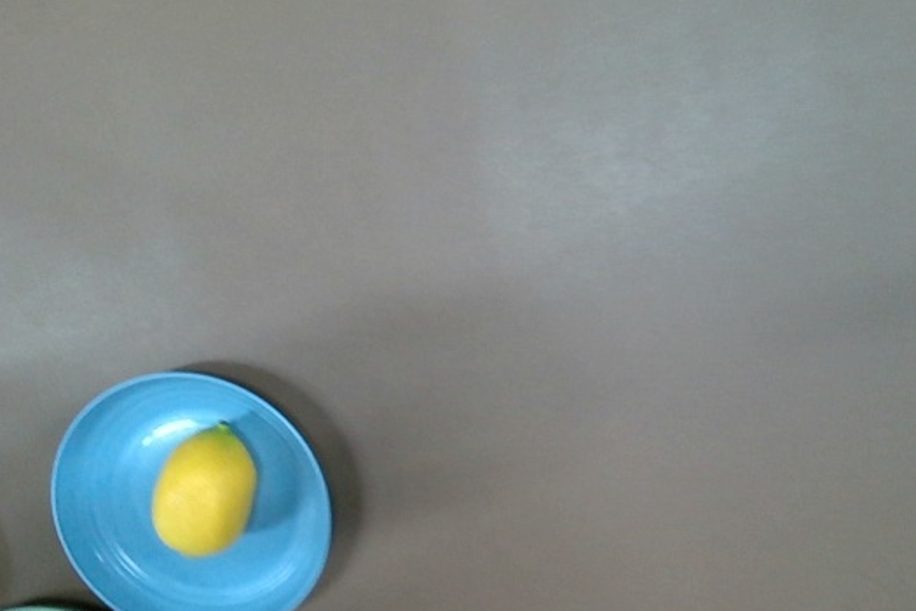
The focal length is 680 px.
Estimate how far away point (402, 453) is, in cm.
47.3
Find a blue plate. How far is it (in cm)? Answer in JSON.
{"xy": [231, 594], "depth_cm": 49.1}
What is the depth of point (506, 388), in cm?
45.9
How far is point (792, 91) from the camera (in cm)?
40.9
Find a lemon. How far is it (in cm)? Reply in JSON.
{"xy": [203, 494], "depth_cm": 42.4}
